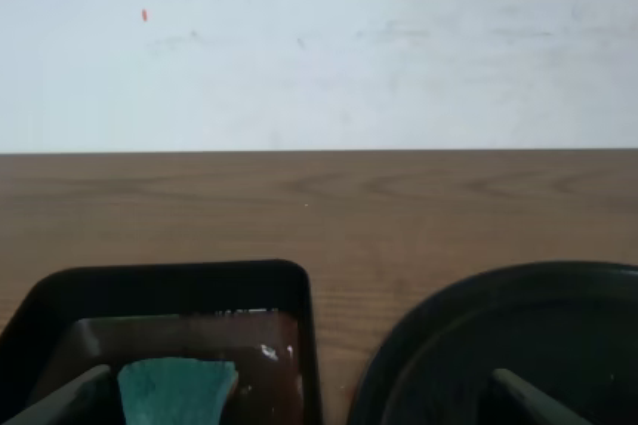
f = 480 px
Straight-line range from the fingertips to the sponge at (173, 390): 189 mm.
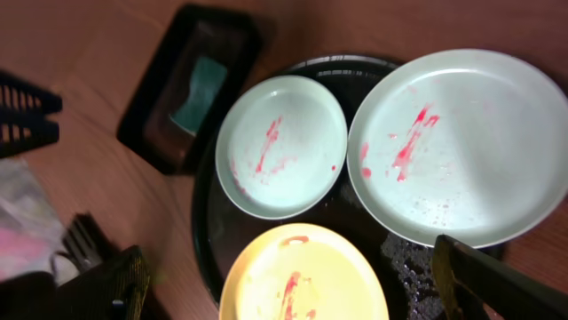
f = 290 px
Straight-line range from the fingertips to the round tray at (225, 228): 314 mm.
